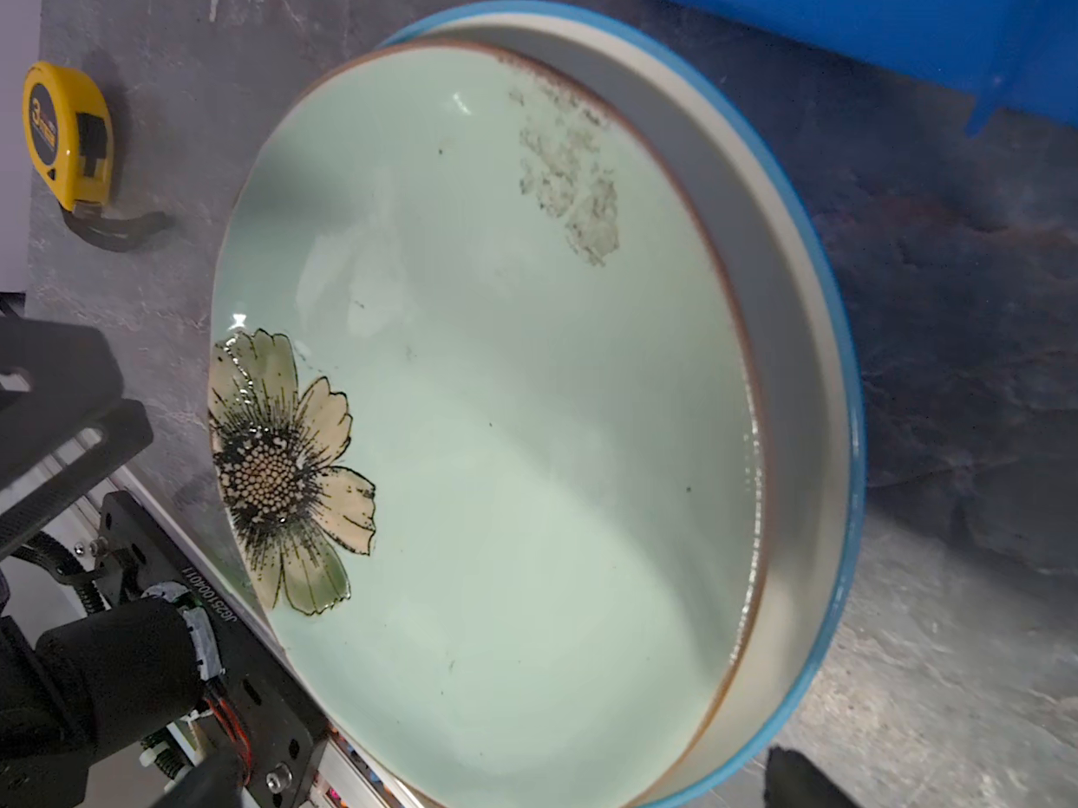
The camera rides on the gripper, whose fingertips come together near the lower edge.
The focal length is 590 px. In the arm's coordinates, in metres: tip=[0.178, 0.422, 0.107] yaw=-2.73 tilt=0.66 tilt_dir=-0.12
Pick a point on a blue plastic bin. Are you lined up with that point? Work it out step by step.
Blue plastic bin: at (982, 16)
Where the gripper would land if lowered vertically: (631, 638)
Offset right in the picture ≈ 0.055 m
Offset up in the picture ≈ 0.109 m
Picture right, in the arm's axes = (cos(yaw), sin(yaw)) = (cos(-2.73), sin(-2.73)) = (-0.916, -0.400)
Picture up, in the arm's axes = (-sin(yaw), cos(yaw)) = (0.400, -0.916)
Move = offset right · picture right + offset up · picture up = 0.055 · (-0.916, -0.400) + 0.109 · (0.400, -0.916) = (-0.007, -0.122) m
New position = tip + move = (0.178, 0.422) + (-0.007, -0.122) = (0.171, 0.300) m
Length of the move = √((-0.007)² + (-0.122)²) = 0.122 m
Lined up (within 0.02 m)? 0.122 ≥ 0.02, so no
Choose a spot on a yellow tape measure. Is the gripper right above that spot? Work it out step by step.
Yellow tape measure: at (68, 120)
Where the gripper would land if lowered vertically: (631, 638)
Offset right in the picture ≈ -0.294 m
Offset up in the picture ≈ 0.170 m
Picture right, in the arm's axes = (cos(yaw), sin(yaw)) = (cos(-2.73), sin(-2.73)) = (-0.916, -0.400)
Picture up, in the arm's axes = (-sin(yaw), cos(yaw)) = (0.400, -0.916)
Move = offset right · picture right + offset up · picture up = -0.294 · (-0.916, -0.400) + 0.170 · (0.400, -0.916) = (0.337, -0.038) m
New position = tip + move = (0.178, 0.422) + (0.337, -0.038) = (0.515, 0.384) m
Length of the move = √(0.337² + (-0.038)²) = 0.339 m
Lined up (within 0.02 m)? 0.339 ≥ 0.02, so no
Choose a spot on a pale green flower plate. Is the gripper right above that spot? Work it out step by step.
Pale green flower plate: at (485, 435)
Where the gripper would land if lowered vertically: (631, 638)
Offset right in the picture ≈ -0.045 m
Offset up in the picture ≈ 0.044 m
Picture right, in the arm's axes = (cos(yaw), sin(yaw)) = (cos(-2.73), sin(-2.73)) = (-0.916, -0.400)
Picture up, in the arm's axes = (-sin(yaw), cos(yaw)) = (0.400, -0.916)
Move = offset right · picture right + offset up · picture up = -0.045 · (-0.916, -0.400) + 0.044 · (0.400, -0.916) = (0.059, -0.022) m
New position = tip + move = (0.178, 0.422) + (0.059, -0.022) = (0.237, 0.400) m
Length of the move = √(0.059² + (-0.022)²) = 0.063 m
Lined up (within 0.02 m)? 0.063 ≥ 0.02, so no
